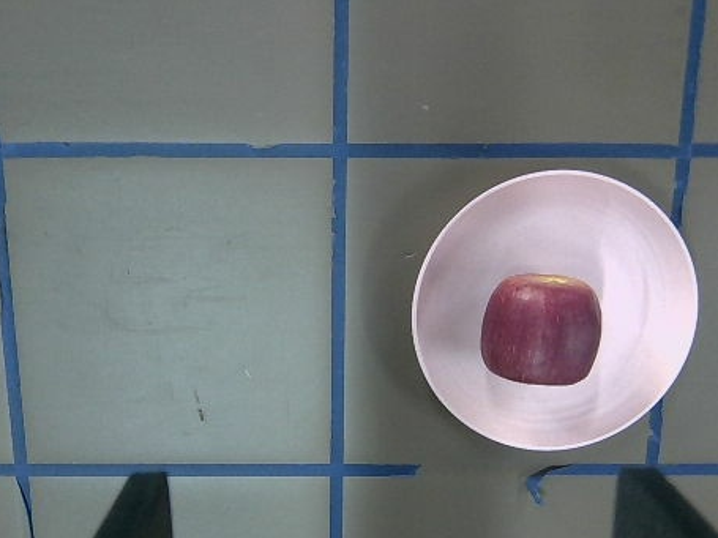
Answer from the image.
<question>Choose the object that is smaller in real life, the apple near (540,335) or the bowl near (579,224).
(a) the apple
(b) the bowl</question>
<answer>a</answer>
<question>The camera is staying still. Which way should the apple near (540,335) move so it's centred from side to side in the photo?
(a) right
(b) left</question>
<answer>b</answer>
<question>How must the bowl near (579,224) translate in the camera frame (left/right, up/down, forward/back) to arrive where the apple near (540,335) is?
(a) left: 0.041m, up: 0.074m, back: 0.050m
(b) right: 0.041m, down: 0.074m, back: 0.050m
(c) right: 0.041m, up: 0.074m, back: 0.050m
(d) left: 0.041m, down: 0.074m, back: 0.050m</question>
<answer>d</answer>
